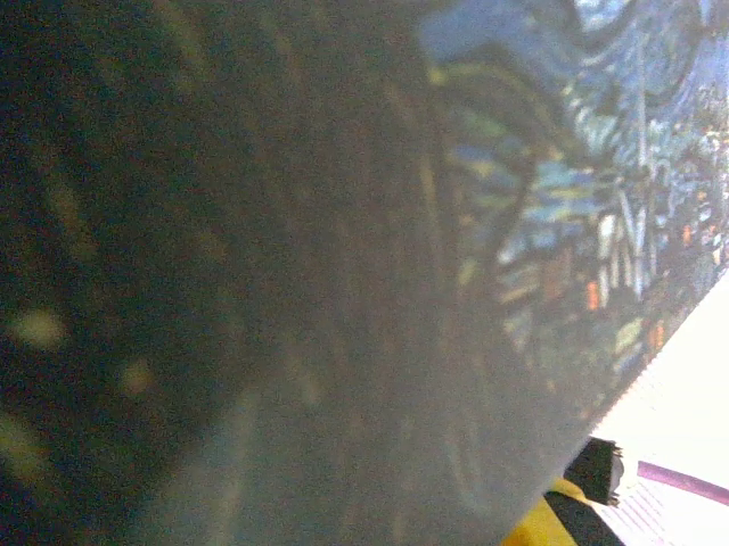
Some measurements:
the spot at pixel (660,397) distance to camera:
51 centimeters.
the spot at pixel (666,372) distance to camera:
52 centimeters.
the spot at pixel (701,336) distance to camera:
51 centimeters.
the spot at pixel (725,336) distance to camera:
51 centimeters.
